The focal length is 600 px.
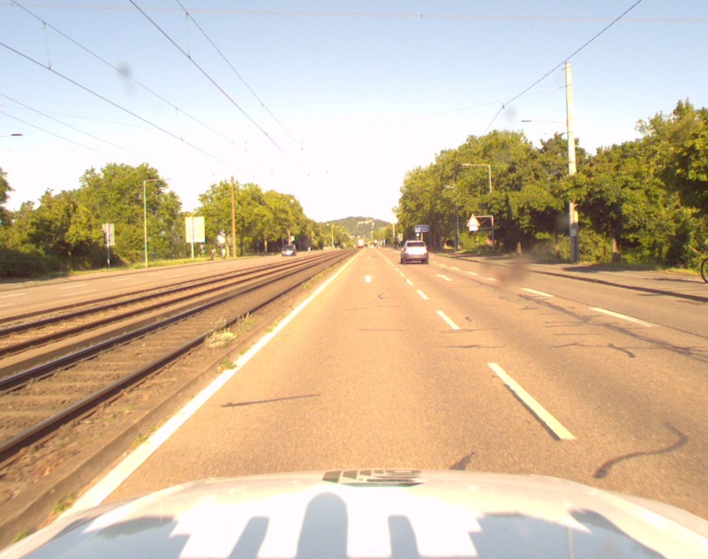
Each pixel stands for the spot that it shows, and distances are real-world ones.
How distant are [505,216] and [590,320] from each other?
36.3 meters

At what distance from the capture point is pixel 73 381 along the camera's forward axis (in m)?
7.85

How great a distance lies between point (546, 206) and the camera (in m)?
36.5

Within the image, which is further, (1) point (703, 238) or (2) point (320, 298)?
(1) point (703, 238)

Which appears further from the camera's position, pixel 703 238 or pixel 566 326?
pixel 703 238

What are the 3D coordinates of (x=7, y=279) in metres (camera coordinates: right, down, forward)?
(-20.65, -0.06, 36.55)

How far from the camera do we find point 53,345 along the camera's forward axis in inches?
383

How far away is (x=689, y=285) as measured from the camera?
55.4 feet

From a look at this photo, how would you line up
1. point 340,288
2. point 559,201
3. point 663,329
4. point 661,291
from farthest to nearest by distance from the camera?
point 559,201 → point 340,288 → point 661,291 → point 663,329

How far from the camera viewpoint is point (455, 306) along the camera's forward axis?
14.4 meters

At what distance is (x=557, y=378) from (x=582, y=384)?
0.44 metres

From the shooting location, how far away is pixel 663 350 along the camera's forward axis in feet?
26.7

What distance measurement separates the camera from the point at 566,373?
22.9ft

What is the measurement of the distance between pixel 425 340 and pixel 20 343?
767 centimetres

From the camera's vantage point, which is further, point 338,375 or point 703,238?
point 703,238

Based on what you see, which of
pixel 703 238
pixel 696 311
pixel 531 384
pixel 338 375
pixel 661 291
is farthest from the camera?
pixel 703 238

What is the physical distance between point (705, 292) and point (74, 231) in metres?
43.3

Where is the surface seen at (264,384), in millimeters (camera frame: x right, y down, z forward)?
(-951, 1115, 6633)

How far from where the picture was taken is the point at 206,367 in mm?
7098

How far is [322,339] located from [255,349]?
128 centimetres

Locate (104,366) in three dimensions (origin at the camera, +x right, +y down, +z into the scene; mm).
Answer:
(-3559, 1220, 8787)

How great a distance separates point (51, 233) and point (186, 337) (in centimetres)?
4043

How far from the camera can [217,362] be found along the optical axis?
7588mm
